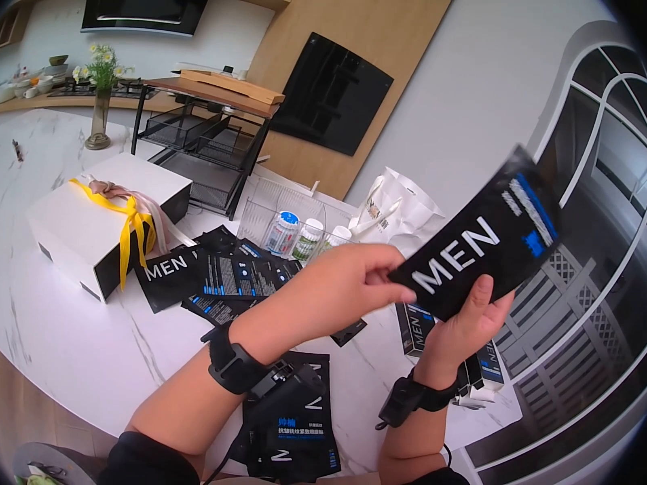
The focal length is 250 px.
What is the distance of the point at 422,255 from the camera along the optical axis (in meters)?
0.188

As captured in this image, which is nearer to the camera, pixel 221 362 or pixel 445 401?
pixel 221 362

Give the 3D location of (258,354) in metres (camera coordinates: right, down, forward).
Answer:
(-0.045, 0.080, 0.160)

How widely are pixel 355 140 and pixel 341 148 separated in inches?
5.26

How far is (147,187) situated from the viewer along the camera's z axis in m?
0.356

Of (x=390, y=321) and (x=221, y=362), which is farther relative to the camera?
(x=390, y=321)

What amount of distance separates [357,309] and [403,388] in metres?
0.116

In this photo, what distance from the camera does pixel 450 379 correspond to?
0.700 feet

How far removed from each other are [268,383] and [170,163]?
69.5cm

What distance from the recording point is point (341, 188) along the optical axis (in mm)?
1743

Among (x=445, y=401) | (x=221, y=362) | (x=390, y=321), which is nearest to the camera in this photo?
(x=221, y=362)

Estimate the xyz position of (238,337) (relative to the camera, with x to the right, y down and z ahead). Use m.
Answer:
(-0.061, 0.069, 0.163)

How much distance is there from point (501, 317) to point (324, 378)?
27.1cm

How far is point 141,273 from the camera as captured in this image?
1.066ft

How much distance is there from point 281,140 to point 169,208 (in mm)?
1097

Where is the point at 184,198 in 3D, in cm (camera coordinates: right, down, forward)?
(-28.8, -9.2, 45.7)

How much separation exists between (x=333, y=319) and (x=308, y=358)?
0.228 m

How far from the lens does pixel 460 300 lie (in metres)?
0.196

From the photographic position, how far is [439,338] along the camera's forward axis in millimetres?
212

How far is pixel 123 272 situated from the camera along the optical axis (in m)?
0.265

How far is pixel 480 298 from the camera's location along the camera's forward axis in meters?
0.176

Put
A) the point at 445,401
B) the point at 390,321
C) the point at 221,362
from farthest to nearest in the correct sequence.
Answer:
the point at 390,321, the point at 445,401, the point at 221,362
